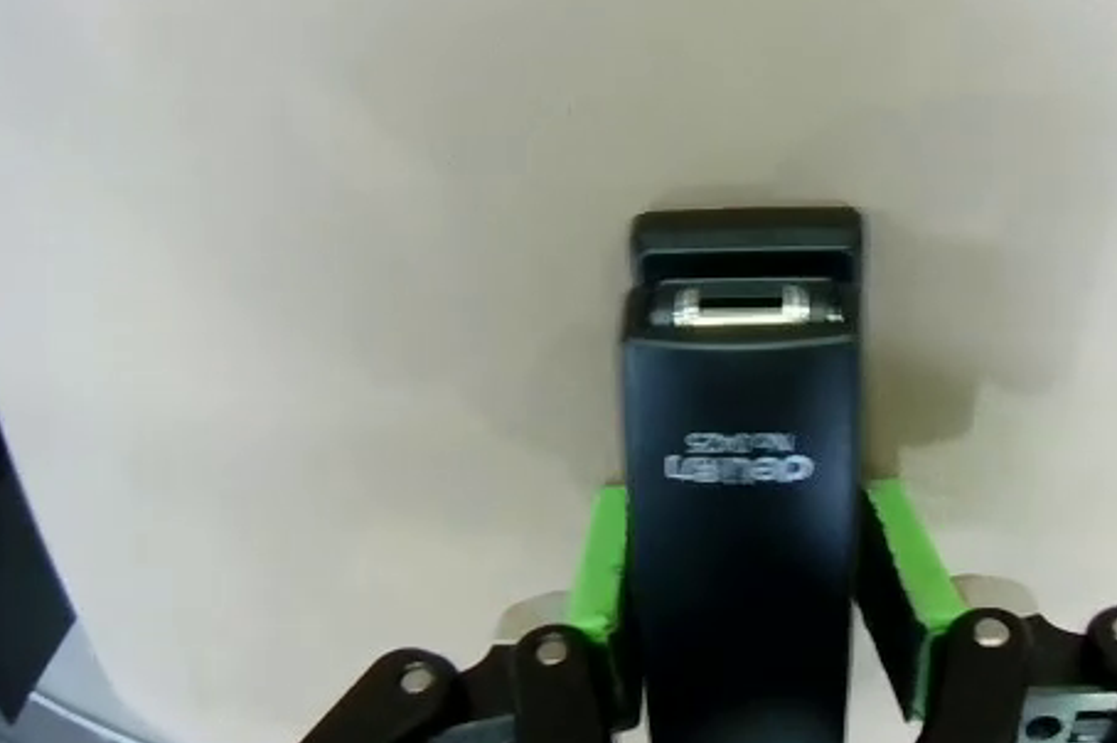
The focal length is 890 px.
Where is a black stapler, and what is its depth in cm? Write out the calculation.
Position in the image: (746, 476)
Edge pixels: (631, 518), (857, 521)
Span in pixels = √((857 - 631)² + (521 - 518)²) = 226 px
True span ≈ 2.7 cm
Depth = focal length × true span / span in pixels = 890 × 2.7 / 226 = 10.6 cm
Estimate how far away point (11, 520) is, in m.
1.232
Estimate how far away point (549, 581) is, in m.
0.173
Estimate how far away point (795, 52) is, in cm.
11.7
